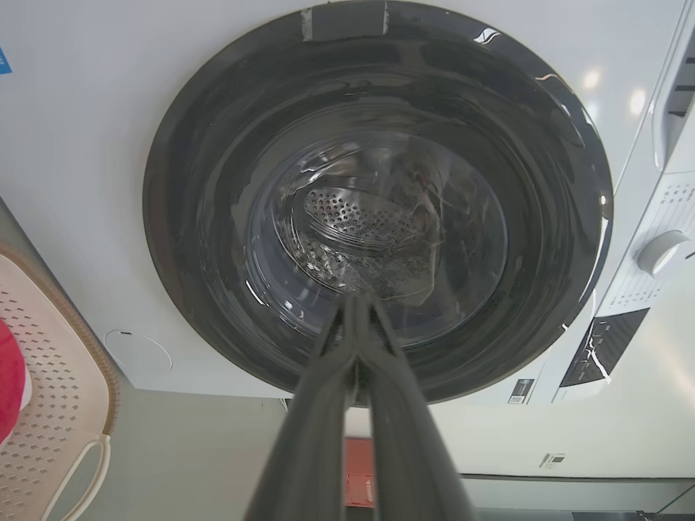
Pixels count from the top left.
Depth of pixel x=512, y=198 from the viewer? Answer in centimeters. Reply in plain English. The camera is separated from pixel x=512, y=198 by 34.0 cm.
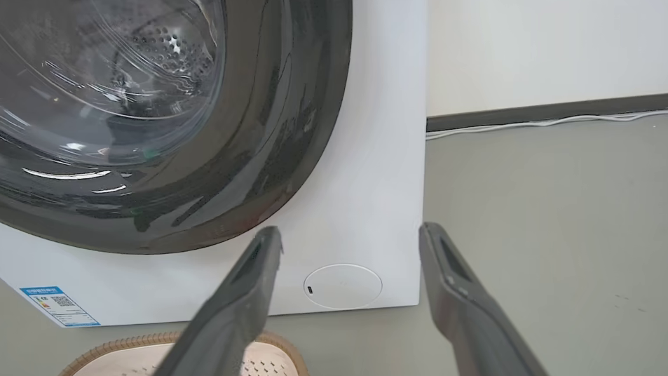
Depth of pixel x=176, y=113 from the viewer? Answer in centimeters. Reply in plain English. The camera is separated from pixel x=176, y=113 by 34.4 cm.
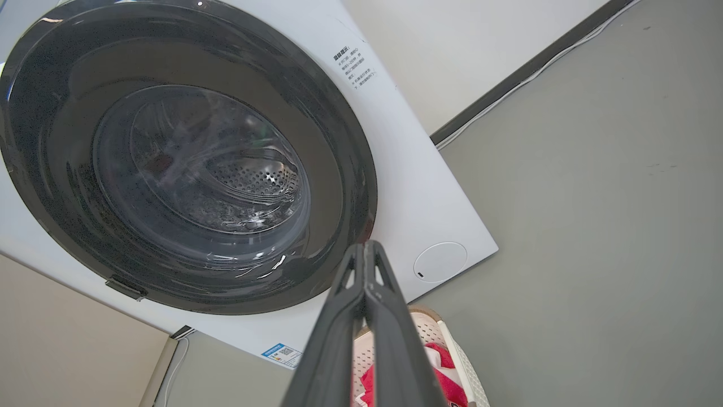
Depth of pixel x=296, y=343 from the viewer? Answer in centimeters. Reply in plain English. The camera is separated from pixel x=296, y=343 by 68.2 cm.
